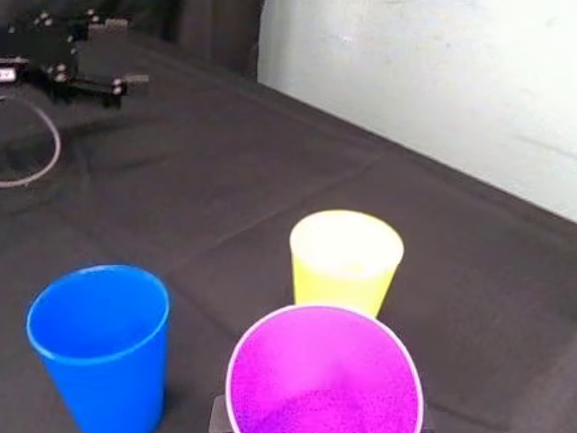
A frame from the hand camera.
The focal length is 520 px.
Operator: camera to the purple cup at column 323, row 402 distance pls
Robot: 188 mm
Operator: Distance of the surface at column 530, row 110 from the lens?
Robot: 742 mm
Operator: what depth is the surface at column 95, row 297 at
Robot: 267 mm
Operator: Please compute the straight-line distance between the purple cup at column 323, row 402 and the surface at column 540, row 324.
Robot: 248 mm
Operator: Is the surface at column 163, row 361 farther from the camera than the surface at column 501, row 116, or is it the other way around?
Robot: The surface at column 501, row 116
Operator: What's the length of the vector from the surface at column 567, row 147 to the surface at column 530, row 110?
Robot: 72 mm
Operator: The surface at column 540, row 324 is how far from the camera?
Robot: 369 mm
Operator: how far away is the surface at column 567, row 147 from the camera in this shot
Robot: 720 mm
